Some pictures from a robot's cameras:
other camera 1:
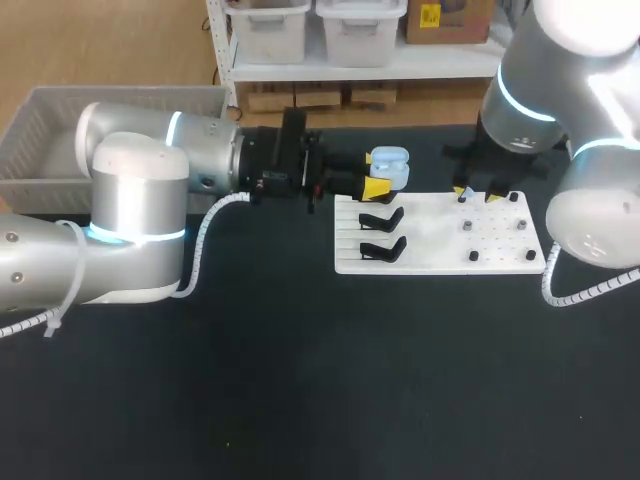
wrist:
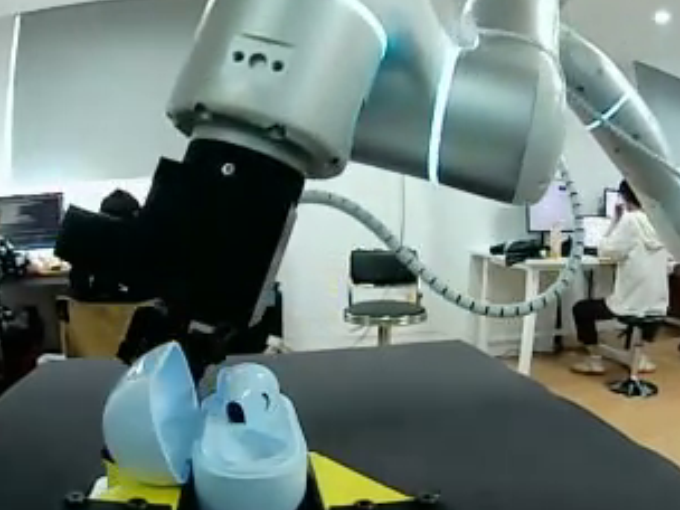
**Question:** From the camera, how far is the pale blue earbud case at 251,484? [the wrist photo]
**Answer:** 0.09 meters

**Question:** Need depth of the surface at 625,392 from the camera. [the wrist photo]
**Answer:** 2.11 meters

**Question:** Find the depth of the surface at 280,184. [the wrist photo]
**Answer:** 0.21 meters

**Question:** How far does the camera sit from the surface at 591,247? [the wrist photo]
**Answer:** 2.74 meters

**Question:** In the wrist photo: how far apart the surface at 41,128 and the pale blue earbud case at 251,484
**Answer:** 3.12 meters

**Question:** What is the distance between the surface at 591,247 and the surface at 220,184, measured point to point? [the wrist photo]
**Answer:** 3.05 meters

